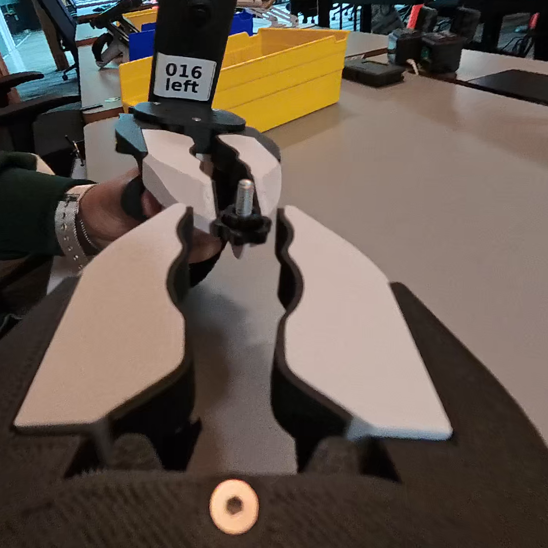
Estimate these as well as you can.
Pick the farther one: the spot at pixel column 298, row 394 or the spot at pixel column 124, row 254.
spot at pixel column 124, row 254

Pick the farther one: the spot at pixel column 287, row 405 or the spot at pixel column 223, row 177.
spot at pixel column 223, row 177

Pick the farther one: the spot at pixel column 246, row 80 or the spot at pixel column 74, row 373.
spot at pixel column 246, row 80

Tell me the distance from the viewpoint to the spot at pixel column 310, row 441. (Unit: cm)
7.9

